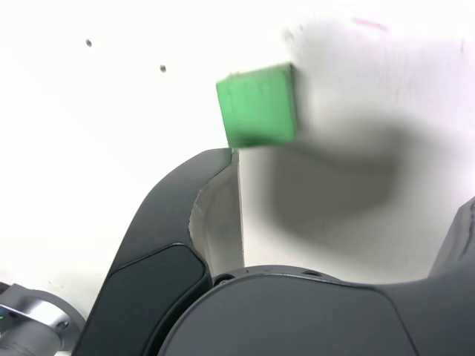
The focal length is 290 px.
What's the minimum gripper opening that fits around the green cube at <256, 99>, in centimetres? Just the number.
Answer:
4.1
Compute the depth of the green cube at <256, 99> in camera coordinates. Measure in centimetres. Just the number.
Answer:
16.0
